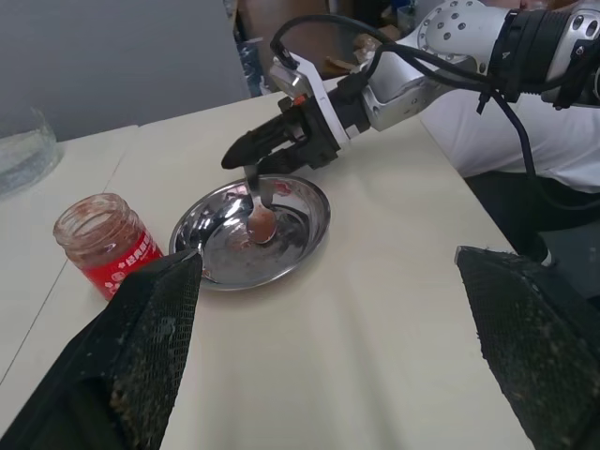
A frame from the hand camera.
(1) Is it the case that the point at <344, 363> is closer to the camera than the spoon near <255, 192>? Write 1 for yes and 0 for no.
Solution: 1
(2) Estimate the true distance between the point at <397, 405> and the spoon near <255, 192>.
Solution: roughly 22 centimeters
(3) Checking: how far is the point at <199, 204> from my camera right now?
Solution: roughly 34 centimeters
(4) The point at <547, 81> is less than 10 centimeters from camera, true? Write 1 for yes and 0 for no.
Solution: 0
